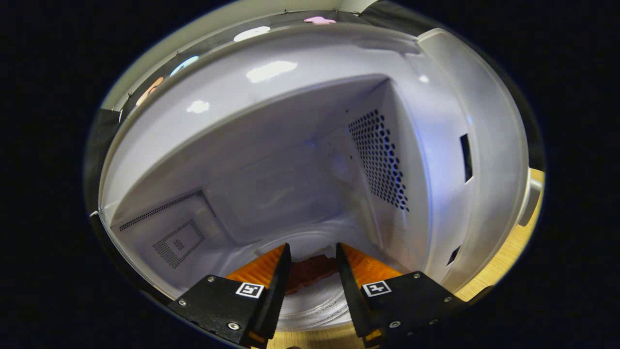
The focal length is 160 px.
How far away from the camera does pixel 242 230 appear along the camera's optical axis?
258 mm

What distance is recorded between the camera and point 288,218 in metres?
0.262

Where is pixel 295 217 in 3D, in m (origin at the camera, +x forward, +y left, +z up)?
(0.261, 0.030, -0.077)

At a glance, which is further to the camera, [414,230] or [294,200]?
[294,200]

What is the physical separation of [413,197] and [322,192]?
18.9 centimetres

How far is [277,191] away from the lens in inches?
9.17

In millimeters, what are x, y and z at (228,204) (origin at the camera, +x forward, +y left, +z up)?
(225, 138, -48)

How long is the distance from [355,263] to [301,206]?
0.550 feet

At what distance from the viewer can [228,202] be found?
0.730ft

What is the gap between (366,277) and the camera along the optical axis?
0.239 feet

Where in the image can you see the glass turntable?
(315,305)

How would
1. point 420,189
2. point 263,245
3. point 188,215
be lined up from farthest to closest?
1. point 263,245
2. point 188,215
3. point 420,189

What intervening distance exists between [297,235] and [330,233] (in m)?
0.058

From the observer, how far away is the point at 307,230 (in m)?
0.259

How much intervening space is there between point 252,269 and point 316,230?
17.4cm

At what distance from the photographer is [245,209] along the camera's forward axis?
0.779ft

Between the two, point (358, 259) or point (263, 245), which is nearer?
point (358, 259)

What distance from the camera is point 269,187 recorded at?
0.747 feet
